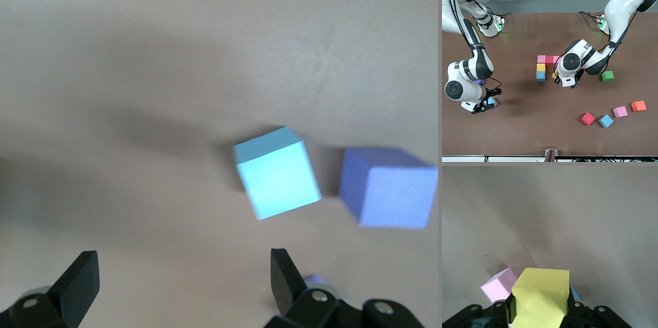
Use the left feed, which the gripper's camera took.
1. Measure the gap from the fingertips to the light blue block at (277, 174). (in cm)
Approximately 13.3 cm
